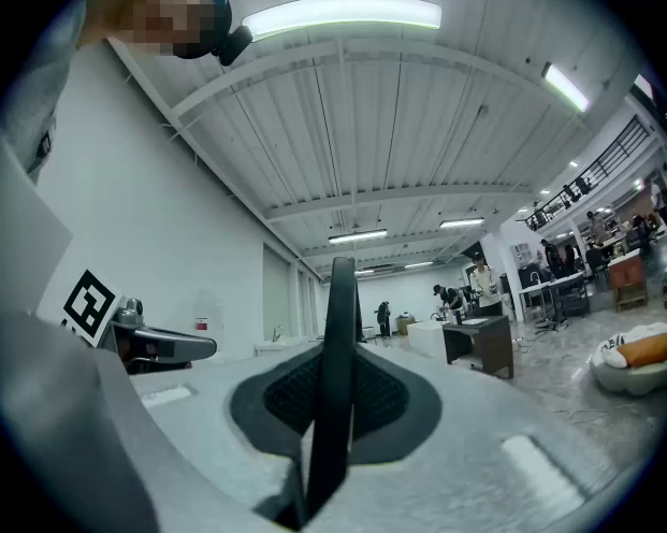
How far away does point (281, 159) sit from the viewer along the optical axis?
1.756 metres

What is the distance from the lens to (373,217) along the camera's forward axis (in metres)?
3.228

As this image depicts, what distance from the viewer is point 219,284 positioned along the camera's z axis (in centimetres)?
163.1

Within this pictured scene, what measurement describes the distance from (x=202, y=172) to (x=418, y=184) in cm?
305.6

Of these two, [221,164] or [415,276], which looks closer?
[221,164]

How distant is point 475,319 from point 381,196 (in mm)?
2278

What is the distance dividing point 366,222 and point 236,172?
2.578 metres

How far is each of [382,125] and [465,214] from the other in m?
3.302

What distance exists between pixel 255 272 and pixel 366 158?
229.4 centimetres

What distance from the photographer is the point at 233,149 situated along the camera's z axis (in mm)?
1481

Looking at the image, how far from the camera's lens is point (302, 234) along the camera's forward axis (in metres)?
3.611

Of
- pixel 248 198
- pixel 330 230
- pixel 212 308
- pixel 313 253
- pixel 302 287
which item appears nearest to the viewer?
pixel 212 308

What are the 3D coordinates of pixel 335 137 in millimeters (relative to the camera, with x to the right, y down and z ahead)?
(16, -1457, 1545)

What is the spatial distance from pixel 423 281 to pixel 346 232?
3620 millimetres

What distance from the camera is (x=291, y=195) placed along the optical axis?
236.8cm

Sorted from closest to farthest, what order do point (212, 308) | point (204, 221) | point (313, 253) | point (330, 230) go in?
point (212, 308) → point (204, 221) → point (330, 230) → point (313, 253)

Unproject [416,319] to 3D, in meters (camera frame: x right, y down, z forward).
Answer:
(2.816, 1.838, 5.093)

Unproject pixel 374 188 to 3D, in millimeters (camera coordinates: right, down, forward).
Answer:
(648, -1242, 2403)

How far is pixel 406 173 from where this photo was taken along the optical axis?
2112 mm

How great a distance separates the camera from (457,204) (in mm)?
2871

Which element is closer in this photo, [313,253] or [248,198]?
[248,198]

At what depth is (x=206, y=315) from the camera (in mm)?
1205

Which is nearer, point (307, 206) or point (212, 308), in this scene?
point (212, 308)
